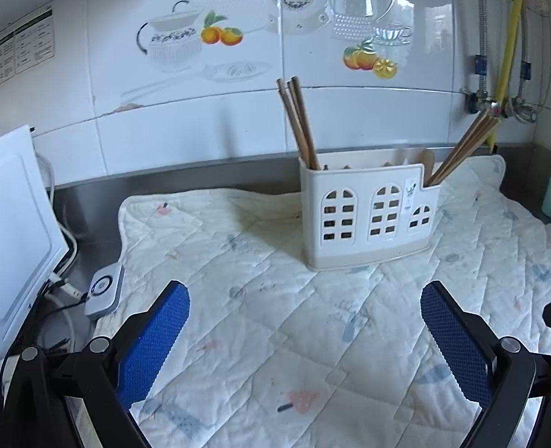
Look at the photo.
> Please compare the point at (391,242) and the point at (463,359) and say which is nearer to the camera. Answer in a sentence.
Of the point at (391,242) and the point at (463,359), nearest the camera position is the point at (463,359).
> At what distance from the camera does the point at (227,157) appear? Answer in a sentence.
The distance from the camera to the point at (227,157) is 468 millimetres.
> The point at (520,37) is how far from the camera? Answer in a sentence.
By my estimate, the point at (520,37) is 337 millimetres from the camera.
